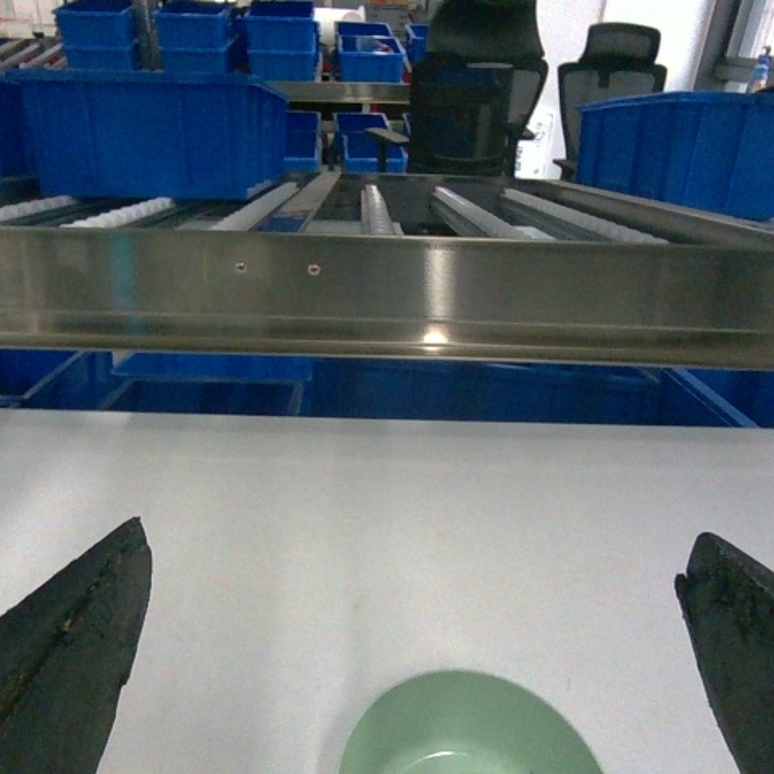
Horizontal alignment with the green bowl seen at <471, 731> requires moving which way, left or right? right
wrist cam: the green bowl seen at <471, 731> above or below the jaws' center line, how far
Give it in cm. 25.1 down
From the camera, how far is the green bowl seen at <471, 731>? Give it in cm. 33.8
